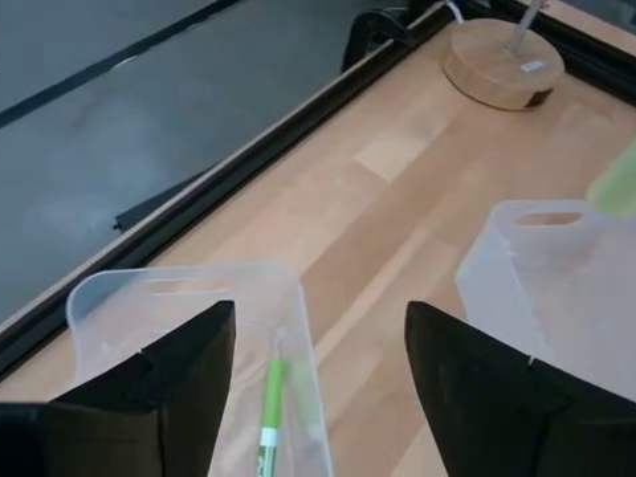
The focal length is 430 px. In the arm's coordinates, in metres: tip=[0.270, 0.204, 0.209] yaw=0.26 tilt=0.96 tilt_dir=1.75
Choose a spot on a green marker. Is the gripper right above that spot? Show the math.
Green marker: pixel (269, 437)
Where the gripper would land: (261, 452)
Error right in the image ≈ 0.005 m
Error up in the image ≈ 0.009 m
Image right, in the arm's axes = (cos(yaw), sin(yaw)) = (cos(0.26), sin(0.26)) = (0.966, 0.257)
Image up, in the arm's axes = (-sin(yaw), cos(yaw)) = (-0.257, 0.966)
Move = error right × image right + error up × image up = 0.005 × (0.966, 0.257) + 0.009 × (-0.257, 0.966) = (0.003, 0.010) m
New position = tip + move = (0.270, 0.204) + (0.003, 0.010) = (0.273, 0.214) m
Length of the move = √(0.003² + 0.010²) = 0.010 m
Lined up (within 0.02 m)? 0.010 < 0.02, so yes
